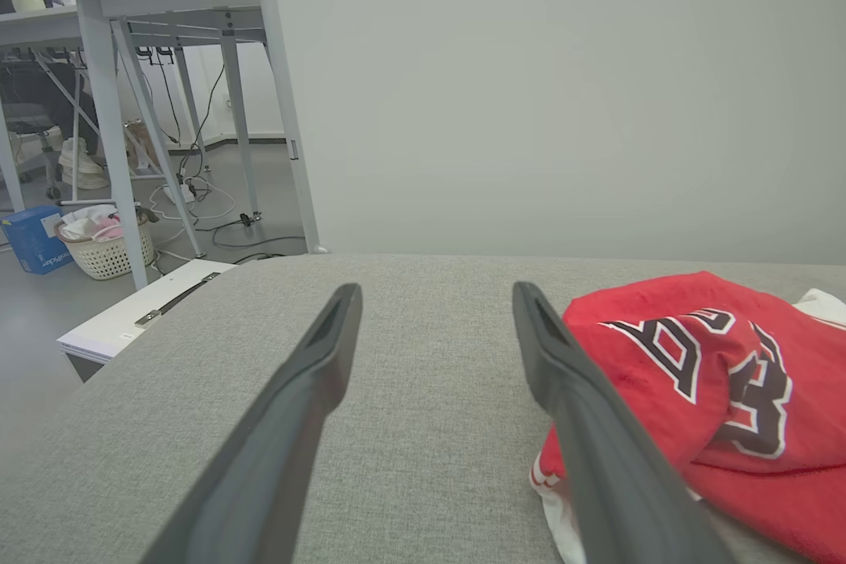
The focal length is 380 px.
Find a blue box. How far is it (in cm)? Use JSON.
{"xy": [40, 249], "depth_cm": 125.2}
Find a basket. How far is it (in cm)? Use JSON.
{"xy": [99, 255], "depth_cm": 117.1}
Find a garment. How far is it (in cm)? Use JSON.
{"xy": [761, 392], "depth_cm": 20.3}
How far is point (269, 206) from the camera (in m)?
1.819
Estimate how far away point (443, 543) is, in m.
0.194
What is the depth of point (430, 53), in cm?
57.7
